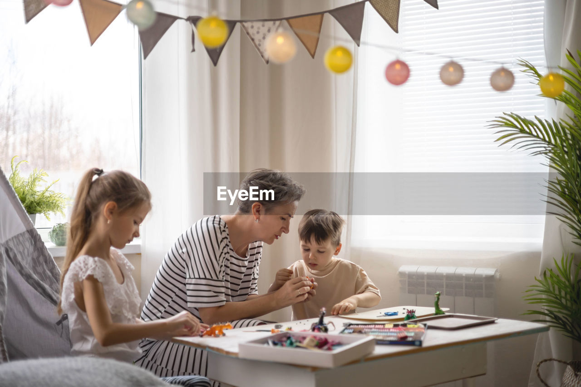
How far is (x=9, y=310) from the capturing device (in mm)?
1830

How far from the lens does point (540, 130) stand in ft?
7.97

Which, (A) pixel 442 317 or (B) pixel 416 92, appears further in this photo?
(B) pixel 416 92

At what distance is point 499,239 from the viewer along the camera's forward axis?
290 centimetres

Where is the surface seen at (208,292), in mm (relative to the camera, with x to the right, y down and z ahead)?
(-277, 335, 1832)

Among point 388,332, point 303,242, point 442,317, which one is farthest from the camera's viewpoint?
point 303,242

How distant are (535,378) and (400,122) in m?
1.47

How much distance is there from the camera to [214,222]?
1.98 m

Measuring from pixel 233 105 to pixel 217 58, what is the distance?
0.61 m

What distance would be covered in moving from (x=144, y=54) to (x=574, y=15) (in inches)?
78.4

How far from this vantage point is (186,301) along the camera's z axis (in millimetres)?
1964

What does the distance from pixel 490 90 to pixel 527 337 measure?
1297 millimetres

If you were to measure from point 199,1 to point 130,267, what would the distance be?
1819 millimetres

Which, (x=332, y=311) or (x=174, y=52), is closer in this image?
(x=332, y=311)

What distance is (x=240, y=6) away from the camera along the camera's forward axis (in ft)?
10.6

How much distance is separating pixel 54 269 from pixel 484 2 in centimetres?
248

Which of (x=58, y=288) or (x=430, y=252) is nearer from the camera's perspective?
(x=58, y=288)

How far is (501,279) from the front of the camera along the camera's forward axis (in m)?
2.81

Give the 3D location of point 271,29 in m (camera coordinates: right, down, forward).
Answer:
(-0.08, -0.74, 2.44)

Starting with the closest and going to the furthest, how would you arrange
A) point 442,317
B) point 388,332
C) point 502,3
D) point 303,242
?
point 388,332 → point 442,317 → point 303,242 → point 502,3

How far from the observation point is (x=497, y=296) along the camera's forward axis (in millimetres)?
2795

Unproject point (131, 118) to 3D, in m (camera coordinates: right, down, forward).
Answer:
(-0.88, -0.42, 3.03)

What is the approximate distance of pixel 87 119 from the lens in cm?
300
